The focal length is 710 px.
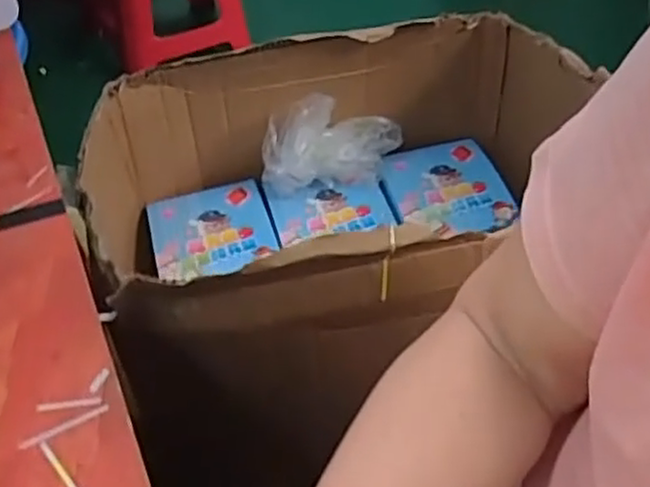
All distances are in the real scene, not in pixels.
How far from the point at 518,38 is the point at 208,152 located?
415 millimetres

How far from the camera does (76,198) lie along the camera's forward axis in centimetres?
65.2

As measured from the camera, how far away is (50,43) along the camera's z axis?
1.721 metres

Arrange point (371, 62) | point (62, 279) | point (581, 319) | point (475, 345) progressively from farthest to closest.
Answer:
point (371, 62) → point (62, 279) → point (475, 345) → point (581, 319)

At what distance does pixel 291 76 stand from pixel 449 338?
568mm

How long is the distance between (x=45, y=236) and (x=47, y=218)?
1.8cm

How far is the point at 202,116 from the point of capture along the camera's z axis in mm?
874

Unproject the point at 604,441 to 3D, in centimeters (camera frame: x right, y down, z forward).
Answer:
(10.9, 7.5, 29.0)

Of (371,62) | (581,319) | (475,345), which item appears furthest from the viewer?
(371,62)

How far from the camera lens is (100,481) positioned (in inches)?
16.32

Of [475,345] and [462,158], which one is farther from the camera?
[462,158]

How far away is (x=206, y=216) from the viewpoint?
888 millimetres

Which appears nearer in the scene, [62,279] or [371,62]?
[62,279]

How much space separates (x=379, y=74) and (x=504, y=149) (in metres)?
0.219

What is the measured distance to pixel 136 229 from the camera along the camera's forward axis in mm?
913

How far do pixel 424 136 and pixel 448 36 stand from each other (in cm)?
16.6

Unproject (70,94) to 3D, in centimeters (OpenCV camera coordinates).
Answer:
(-69.4, -41.1, 190.2)

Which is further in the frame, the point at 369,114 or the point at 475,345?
the point at 369,114

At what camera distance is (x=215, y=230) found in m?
0.869

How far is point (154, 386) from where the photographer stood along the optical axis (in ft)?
1.951

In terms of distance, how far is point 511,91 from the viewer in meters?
0.917

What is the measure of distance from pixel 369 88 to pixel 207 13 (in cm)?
132.2

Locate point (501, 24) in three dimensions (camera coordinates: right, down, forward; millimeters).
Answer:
(215, -268, 834)
